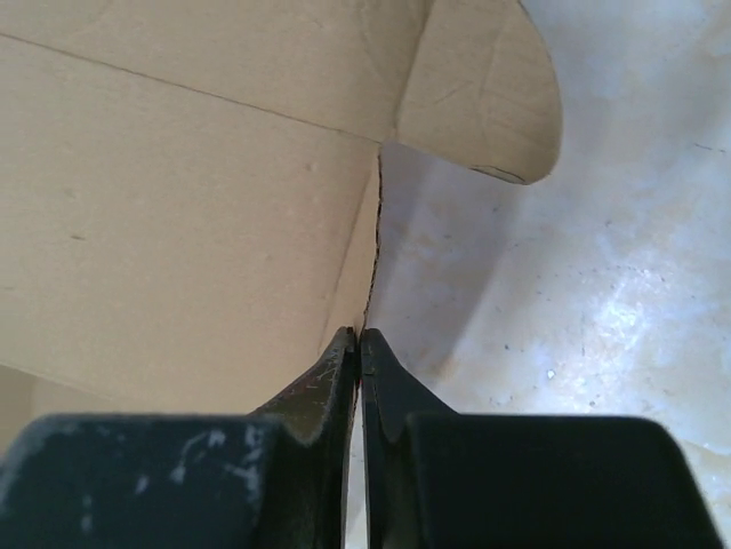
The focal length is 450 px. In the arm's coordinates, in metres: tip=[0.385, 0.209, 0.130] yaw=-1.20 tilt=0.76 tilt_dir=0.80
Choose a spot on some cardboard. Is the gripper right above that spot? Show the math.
Cardboard: pixel (189, 143)
Spot straight below the gripper: (430, 278)
Offset right in the image: about -0.105 m
Offset up in the image: about 0.070 m
Image right, in the arm's axes = (cos(yaw), sin(yaw)) = (cos(-1.20), sin(-1.20)) = (0.362, -0.932)
Image up, in the arm's axes = (-sin(yaw), cos(yaw)) = (0.932, 0.362)
Move = offset right * image right + offset up * image up = -0.105 * (0.362, -0.932) + 0.070 * (0.932, 0.362) = (0.027, 0.123) m
Target = tip + move = (0.385, 0.209) + (0.027, 0.123) = (0.412, 0.332) m
Distance to move = sqrt(0.027^2 + 0.123^2) = 0.126 m
Lined up (within 0.02 m)? 0.126 >= 0.02, so no
